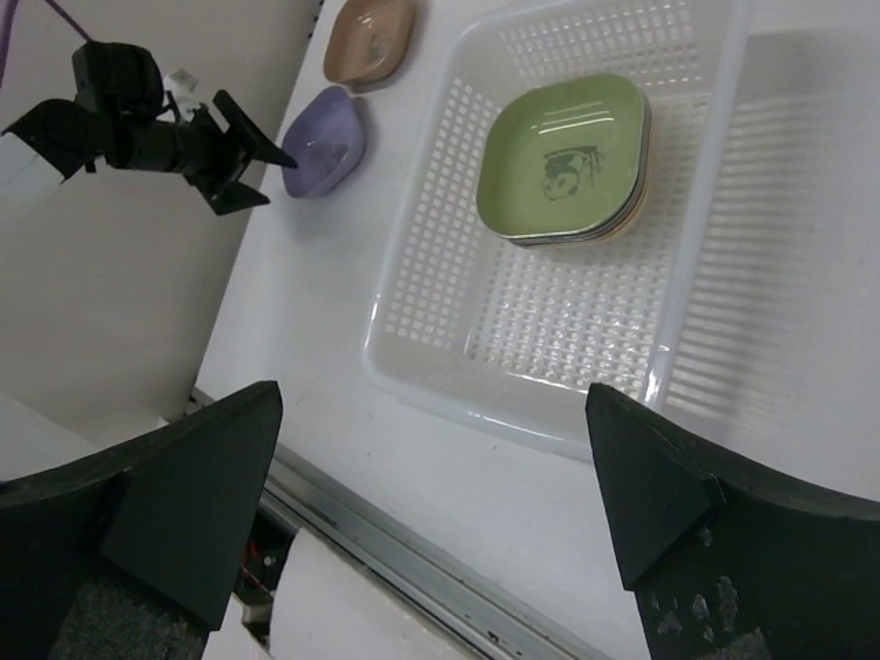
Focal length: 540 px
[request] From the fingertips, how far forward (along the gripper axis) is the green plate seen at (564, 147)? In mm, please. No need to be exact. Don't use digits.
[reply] three hundred forty-four millimetres
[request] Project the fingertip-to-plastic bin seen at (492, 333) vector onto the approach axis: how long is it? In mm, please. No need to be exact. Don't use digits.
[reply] two hundred forty-nine millimetres
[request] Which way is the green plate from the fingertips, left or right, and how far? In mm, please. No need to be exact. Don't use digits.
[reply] one hundred two millimetres right
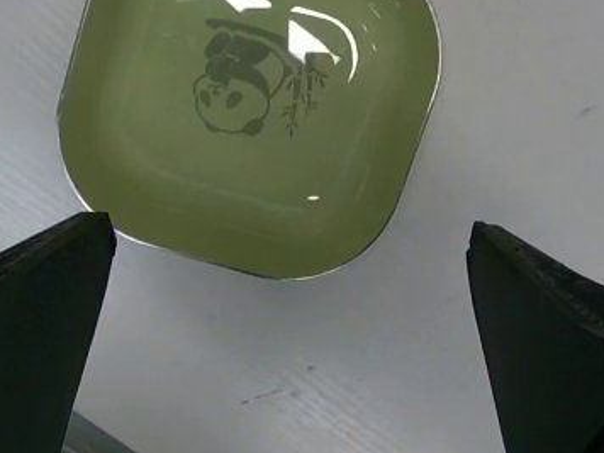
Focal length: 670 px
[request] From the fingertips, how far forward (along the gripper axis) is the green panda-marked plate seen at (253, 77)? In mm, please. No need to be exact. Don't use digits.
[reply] one hundred thirty-seven millimetres
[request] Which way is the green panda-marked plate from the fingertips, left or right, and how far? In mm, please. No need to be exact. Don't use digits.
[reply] twenty-one millimetres left
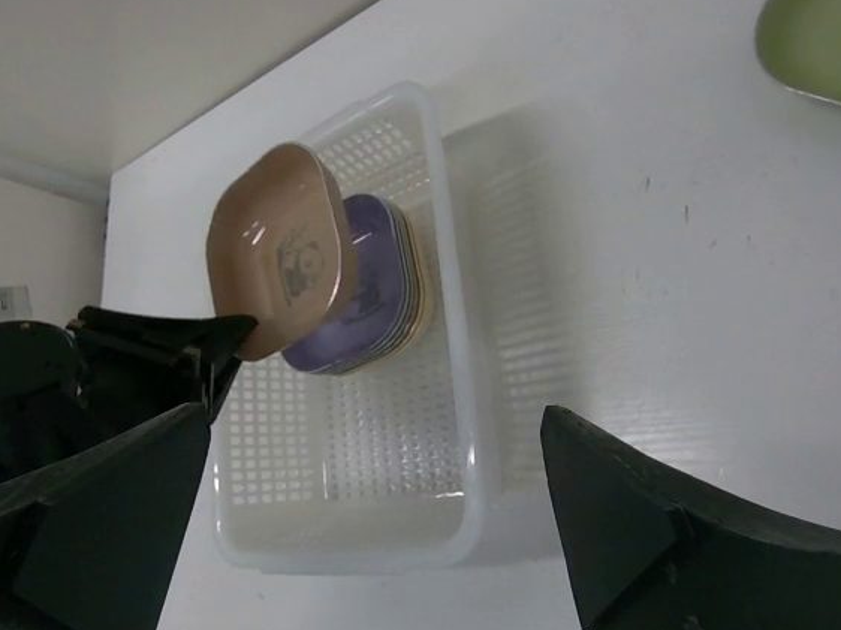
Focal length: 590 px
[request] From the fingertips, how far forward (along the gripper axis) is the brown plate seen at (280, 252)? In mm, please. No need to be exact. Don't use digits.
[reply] two hundred fifty-seven millimetres
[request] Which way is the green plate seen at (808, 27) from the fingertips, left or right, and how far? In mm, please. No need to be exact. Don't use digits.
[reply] two hundred sixty-six millimetres right
